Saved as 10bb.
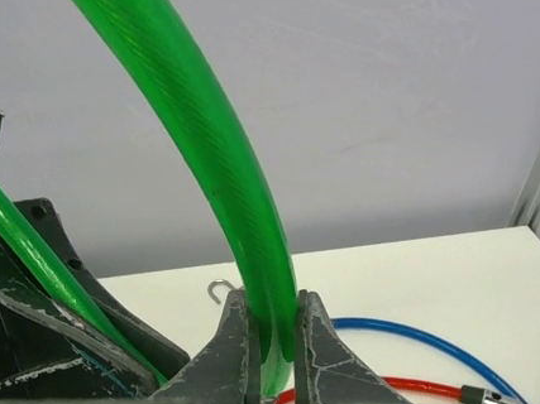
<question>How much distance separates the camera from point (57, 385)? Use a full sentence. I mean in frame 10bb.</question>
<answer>In camera coordinates, point (57, 385) has a depth of 21.7 centimeters.</answer>
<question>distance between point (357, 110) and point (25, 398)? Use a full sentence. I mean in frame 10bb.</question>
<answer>Measured in 3D, the distance from point (357, 110) to point (25, 398) is 53.7 centimeters.</answer>
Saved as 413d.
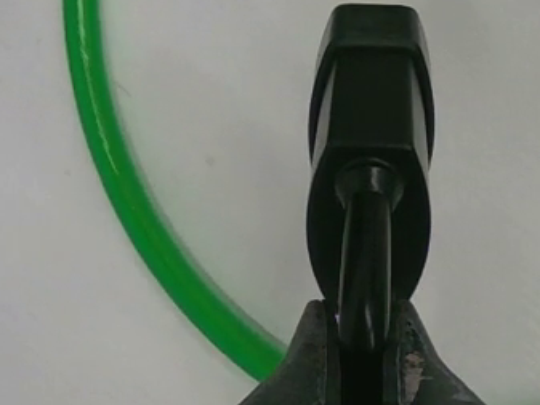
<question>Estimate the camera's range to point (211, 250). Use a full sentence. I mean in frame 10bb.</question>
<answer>Point (211, 250) appears at a camera distance of 76.0 centimeters.</answer>
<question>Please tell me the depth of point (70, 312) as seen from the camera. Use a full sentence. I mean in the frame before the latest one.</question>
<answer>As far as I can tell, point (70, 312) is 21.9 centimeters from the camera.</answer>
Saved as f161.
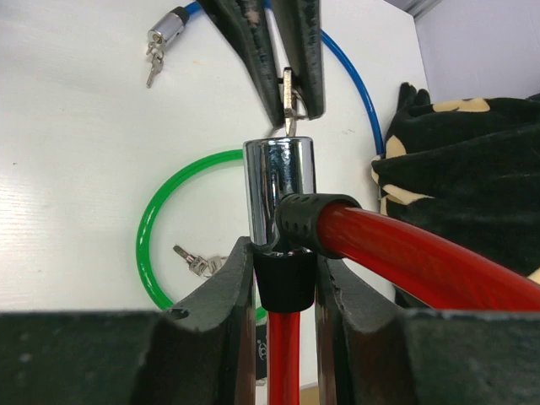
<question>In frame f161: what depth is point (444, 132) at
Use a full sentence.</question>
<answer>In camera coordinates, point (444, 132) has a depth of 50.7 centimeters.</answer>
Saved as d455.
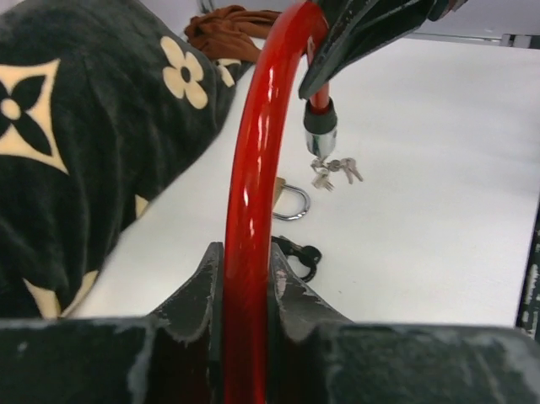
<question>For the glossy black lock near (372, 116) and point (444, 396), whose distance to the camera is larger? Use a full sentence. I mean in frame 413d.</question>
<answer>When the glossy black lock near (372, 116) and point (444, 396) are compared by camera distance, the farther is the glossy black lock near (372, 116).</answer>
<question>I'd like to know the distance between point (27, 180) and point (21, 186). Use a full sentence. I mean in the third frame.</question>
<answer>The straight-line distance between point (27, 180) and point (21, 186) is 0.8 centimeters.</answer>
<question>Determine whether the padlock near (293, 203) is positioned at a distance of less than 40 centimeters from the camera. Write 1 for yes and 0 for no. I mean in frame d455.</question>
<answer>0</answer>
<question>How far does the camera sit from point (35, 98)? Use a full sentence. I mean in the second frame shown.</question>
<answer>The distance between the lens and point (35, 98) is 27.8 centimeters.</answer>
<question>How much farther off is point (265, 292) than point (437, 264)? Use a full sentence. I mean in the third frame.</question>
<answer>Behind point (437, 264), at a greater camera distance, sits point (265, 292), by 6.0 centimeters.</answer>
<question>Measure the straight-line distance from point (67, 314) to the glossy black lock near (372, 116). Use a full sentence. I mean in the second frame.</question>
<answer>The segment joining point (67, 314) and the glossy black lock near (372, 116) has a length of 18.5 centimeters.</answer>
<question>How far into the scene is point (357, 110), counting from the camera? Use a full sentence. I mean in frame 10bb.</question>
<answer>The distance between the camera and point (357, 110) comes out to 67.6 centimeters.</answer>
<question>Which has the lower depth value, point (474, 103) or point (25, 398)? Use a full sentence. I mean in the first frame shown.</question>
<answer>Point (474, 103) and point (25, 398) differ in depth, and the closer of them is point (25, 398).</answer>
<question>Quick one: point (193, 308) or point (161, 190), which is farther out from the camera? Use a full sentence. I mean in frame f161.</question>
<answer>Of point (161, 190) and point (193, 308), the more remote from the camera is point (161, 190).</answer>
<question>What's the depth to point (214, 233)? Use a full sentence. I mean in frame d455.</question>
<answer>Point (214, 233) appears at a camera distance of 51.1 centimeters.</answer>
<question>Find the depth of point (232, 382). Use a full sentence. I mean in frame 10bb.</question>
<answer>Looking through the camera, point (232, 382) is about 8.3 centimeters away.</answer>
